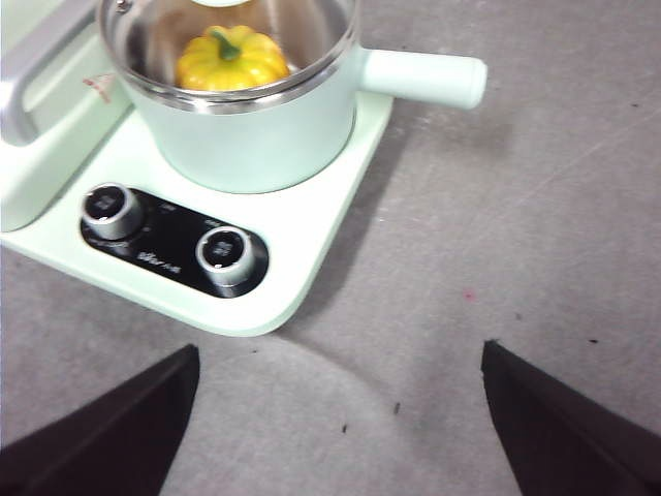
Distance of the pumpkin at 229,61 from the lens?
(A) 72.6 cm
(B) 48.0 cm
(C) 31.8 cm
C
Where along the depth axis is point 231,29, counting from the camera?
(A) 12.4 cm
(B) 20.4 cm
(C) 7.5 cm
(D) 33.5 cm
D
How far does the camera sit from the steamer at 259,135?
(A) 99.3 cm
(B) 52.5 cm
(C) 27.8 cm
C
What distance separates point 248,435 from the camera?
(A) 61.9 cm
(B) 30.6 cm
B
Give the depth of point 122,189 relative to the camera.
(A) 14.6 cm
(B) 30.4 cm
B
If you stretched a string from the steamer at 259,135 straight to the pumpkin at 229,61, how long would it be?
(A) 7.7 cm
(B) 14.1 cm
A
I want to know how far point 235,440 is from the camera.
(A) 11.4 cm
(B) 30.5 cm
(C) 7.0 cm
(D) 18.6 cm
B
